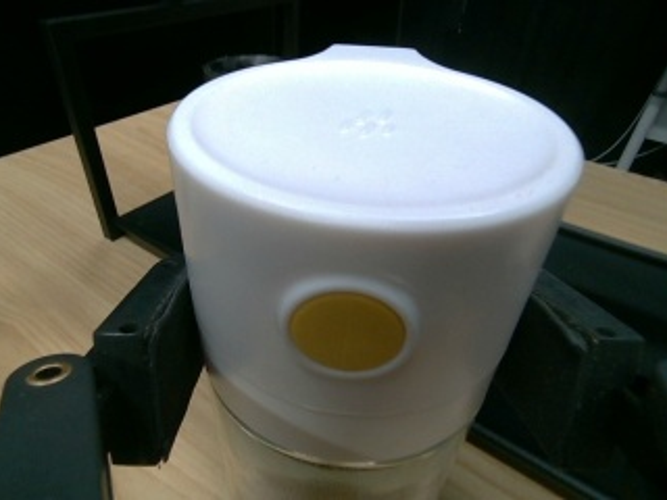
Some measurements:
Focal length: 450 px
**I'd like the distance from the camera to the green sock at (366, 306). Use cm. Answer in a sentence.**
This photo doesn't show any green sock.

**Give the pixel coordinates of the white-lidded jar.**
(374, 259)

